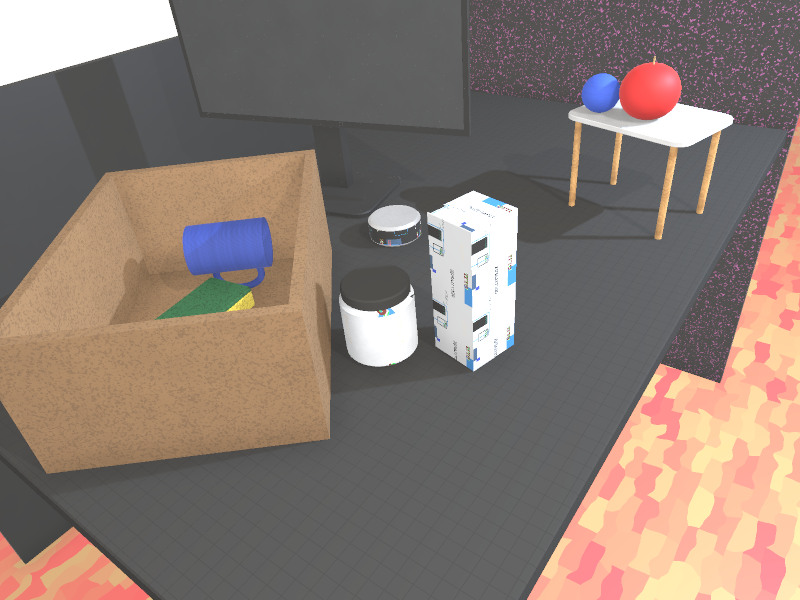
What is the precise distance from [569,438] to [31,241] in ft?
3.423

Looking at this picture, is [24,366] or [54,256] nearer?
[24,366]

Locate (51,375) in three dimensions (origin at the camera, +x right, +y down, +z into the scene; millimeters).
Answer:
(-326, 71, 573)

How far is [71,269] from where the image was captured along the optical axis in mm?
722

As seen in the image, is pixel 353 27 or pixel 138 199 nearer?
pixel 138 199

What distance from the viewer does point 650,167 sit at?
113.4 cm

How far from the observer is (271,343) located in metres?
0.574

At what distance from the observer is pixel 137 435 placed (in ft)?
2.055

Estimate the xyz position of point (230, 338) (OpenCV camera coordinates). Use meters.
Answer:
(-0.157, 0.036, 0.567)

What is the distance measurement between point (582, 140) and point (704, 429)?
768mm

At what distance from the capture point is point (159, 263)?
953mm

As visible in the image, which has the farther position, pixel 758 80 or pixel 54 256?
pixel 758 80

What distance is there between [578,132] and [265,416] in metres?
0.658

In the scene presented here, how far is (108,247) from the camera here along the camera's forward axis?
32.59 inches

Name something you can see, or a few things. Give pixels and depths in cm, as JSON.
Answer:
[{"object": "ball", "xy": [601, 93], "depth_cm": 90.7}, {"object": "can", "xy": [394, 225], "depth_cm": 95.9}]

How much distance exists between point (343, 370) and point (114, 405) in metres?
0.255

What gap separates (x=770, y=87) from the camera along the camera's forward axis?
1.201 metres

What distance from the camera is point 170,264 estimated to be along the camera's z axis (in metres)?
0.955
